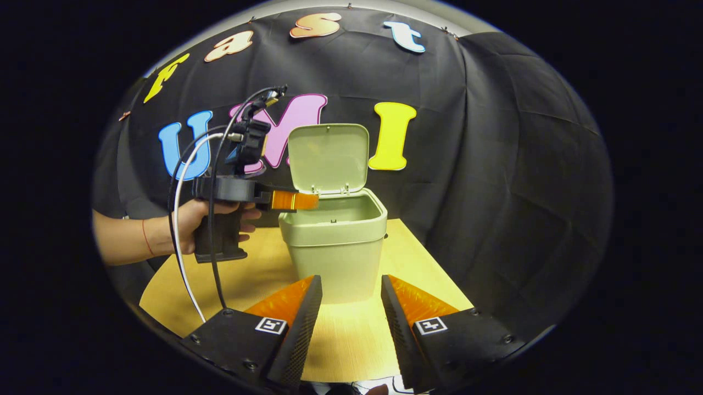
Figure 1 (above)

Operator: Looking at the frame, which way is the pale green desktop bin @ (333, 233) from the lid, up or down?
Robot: down
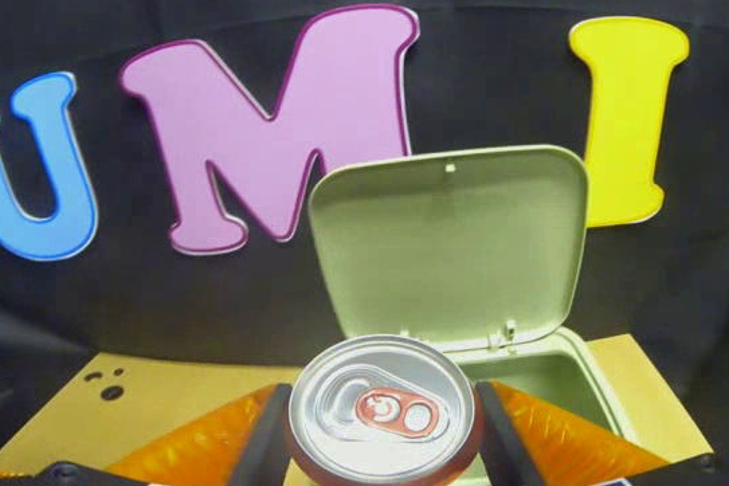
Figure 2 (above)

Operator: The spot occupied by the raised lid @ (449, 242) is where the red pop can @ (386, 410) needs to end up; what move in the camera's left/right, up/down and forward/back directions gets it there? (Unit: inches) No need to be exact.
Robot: right by 2 inches, up by 2 inches and forward by 7 inches
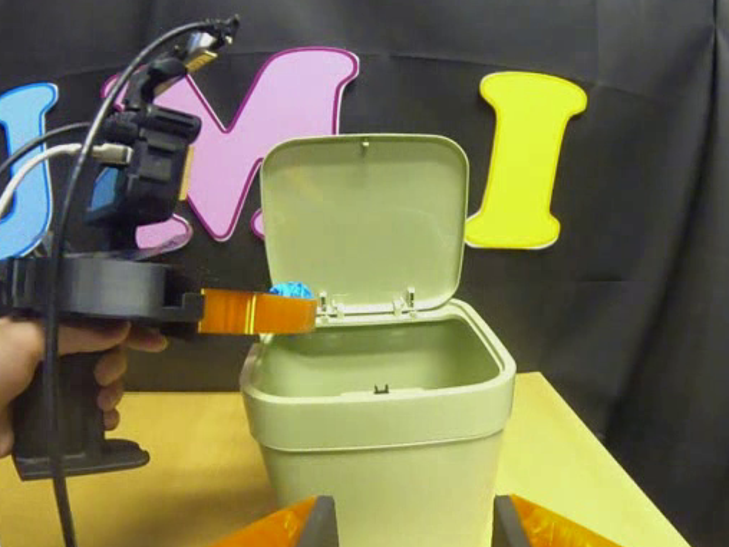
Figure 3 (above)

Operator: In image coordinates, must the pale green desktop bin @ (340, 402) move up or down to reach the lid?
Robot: up
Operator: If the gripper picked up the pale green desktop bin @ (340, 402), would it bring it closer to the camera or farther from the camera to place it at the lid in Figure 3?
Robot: farther
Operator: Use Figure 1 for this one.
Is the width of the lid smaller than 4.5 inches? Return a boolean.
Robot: false
